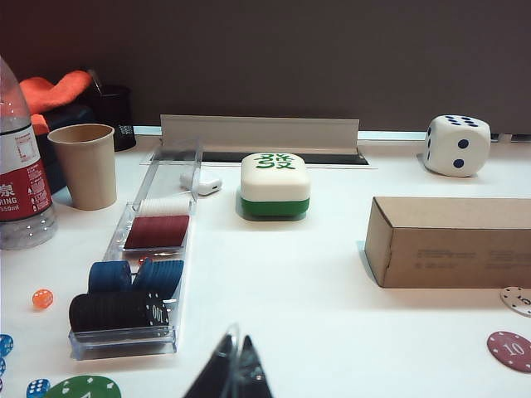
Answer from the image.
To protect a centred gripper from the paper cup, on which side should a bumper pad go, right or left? Left
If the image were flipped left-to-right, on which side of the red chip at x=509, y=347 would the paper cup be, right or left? Right
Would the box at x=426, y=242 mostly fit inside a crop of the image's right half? Yes
